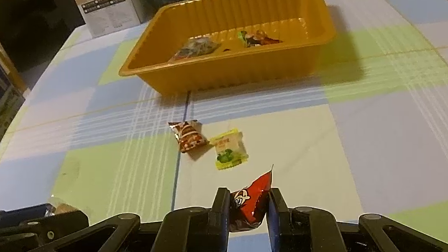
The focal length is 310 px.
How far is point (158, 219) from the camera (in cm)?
28.3
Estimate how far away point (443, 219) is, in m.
0.21
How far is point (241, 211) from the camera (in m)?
0.13
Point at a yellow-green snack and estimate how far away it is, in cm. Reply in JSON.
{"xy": [229, 150], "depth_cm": 31.0}
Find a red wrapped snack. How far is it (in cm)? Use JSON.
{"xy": [251, 199], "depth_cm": 12.8}
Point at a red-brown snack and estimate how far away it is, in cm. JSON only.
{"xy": [188, 137], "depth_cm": 33.0}
